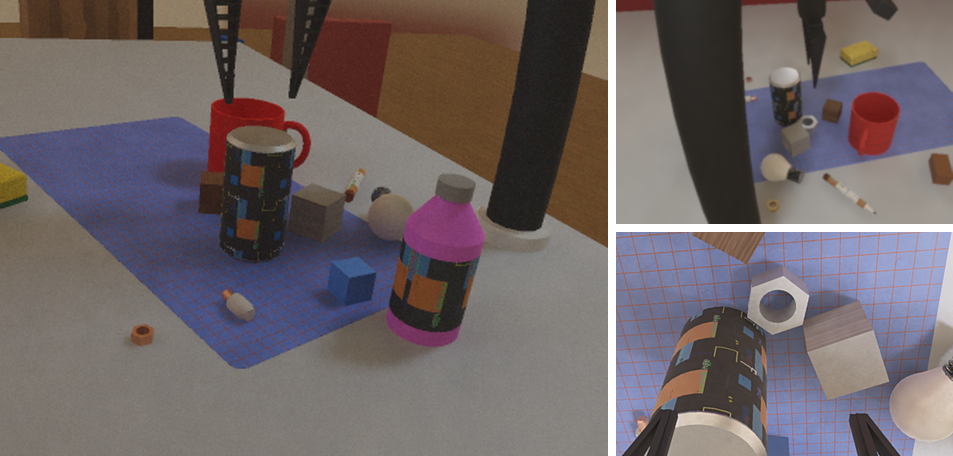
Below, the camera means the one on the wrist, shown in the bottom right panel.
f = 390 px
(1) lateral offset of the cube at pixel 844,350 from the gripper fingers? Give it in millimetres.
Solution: right: 52 mm
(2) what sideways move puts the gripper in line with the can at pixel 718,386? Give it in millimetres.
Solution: left: 23 mm
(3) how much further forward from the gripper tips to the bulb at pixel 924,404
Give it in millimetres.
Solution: 97 mm
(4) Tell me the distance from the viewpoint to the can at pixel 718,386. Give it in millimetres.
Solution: 204 mm
